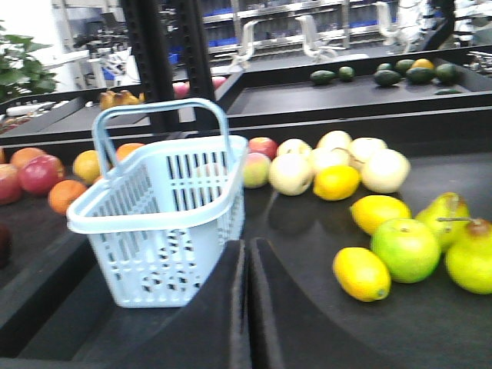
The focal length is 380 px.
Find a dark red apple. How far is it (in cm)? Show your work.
Location: (43, 172)
Opposite edges: (25, 189), (58, 159)
Size in the image = sqrt((58 - 25)^2 + (189 - 159)^2) = 45 px
Real size: about 10.0 cm
Depth = focal length * real size / size in the image = 380 * 10.0 / 45 = 84.4 cm
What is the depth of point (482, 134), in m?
0.869
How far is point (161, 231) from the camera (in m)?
0.433
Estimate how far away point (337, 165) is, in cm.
71.3
